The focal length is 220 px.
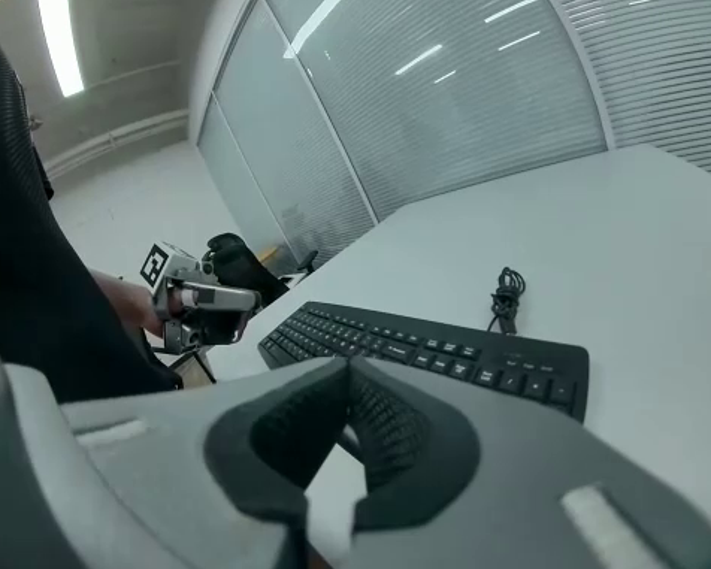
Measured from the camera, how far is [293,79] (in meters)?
0.921

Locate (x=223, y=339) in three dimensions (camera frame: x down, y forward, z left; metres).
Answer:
(0.088, 0.312, 0.196)

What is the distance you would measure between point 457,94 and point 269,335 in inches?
37.66

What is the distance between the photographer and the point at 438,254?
0.431 m

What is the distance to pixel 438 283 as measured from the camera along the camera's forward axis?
0.352 metres

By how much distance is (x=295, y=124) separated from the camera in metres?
1.123

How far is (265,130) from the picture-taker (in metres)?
1.309

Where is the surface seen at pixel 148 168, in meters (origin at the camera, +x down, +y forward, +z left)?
(-1.317, 1.920, 2.556)

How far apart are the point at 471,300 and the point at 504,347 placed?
0.113 metres

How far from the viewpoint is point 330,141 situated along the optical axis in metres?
1.058

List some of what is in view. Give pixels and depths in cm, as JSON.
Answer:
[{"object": "keyboard", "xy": [438, 348], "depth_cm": 21.0}]

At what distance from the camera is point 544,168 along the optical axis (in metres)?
0.562

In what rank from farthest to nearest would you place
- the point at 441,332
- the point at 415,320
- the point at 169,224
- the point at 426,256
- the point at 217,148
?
the point at 169,224
the point at 217,148
the point at 426,256
the point at 415,320
the point at 441,332

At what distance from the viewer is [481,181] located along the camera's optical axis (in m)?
0.762

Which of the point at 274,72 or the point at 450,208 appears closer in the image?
the point at 450,208

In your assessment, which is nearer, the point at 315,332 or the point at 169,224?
the point at 315,332

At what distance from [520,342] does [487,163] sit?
0.815 meters

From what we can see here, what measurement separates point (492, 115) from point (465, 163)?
0.210 m
